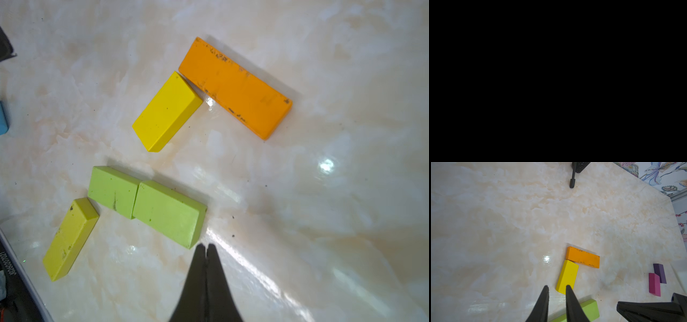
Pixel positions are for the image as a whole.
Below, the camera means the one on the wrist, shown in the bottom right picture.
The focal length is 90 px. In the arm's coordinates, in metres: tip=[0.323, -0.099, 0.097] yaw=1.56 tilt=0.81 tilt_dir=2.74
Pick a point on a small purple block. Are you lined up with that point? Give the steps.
Small purple block: pixel (660, 272)
Spot straight below the gripper: (541, 279)
Gap right in the picture ≈ 0.405 m
Gap up in the picture ≈ 0.001 m
Picture right, in the arm's axes = (cos(yaw), sin(yaw)) = (cos(1.56), sin(1.56)) = (0.011, 1.000)
Picture up, in the arm's axes = (-sin(yaw), cos(yaw)) = (-1.000, 0.011)
Move = gap right × picture right + gap up × picture up = 0.405 × (0.011, 1.000) + 0.001 × (-1.000, 0.011) = (0.003, 0.405) m
Goal = tip + move = (0.323, -0.099) + (0.003, 0.405) = (0.326, 0.306) m
Length of the move = √(0.003² + 0.405²) = 0.405 m
Lined up (within 0.02 m)? 0.405 ≥ 0.02, so no
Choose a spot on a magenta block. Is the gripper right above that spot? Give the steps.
Magenta block: pixel (654, 284)
Spot straight below the gripper: (541, 279)
Gap right in the picture ≈ 0.356 m
Gap up in the picture ≈ -0.031 m
Picture right, in the arm's axes = (cos(yaw), sin(yaw)) = (cos(1.56), sin(1.56)) = (0.011, 1.000)
Picture up, in the arm's axes = (-sin(yaw), cos(yaw)) = (-1.000, 0.011)
Move = gap right × picture right + gap up × picture up = 0.356 × (0.011, 1.000) + (-0.031) × (-1.000, 0.011) = (0.035, 0.356) m
Goal = tip + move = (0.323, -0.099) + (0.035, 0.356) = (0.358, 0.257) m
Length of the move = √(0.035² + 0.356²) = 0.358 m
Lined up (within 0.02 m)? 0.358 ≥ 0.02, so no
